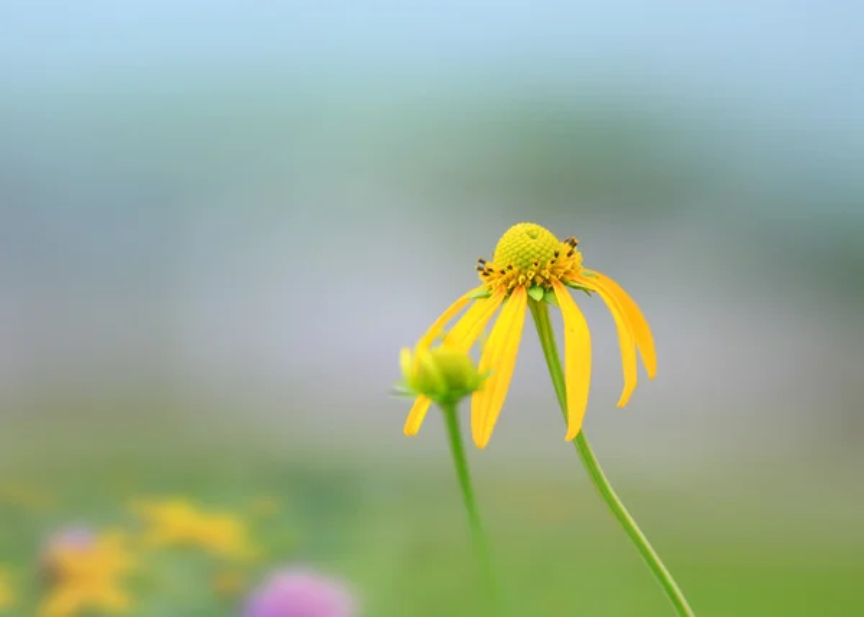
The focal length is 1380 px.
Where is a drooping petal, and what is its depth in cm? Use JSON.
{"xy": [498, 366], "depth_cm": 25.2}
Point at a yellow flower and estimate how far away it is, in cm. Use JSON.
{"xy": [514, 290], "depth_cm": 28.8}
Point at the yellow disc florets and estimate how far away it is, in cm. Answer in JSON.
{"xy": [530, 260], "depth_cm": 28.9}
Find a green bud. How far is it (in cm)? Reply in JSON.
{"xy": [439, 374], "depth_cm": 22.0}
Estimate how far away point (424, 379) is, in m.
0.220
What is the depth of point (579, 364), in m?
0.255
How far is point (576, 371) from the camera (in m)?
0.254
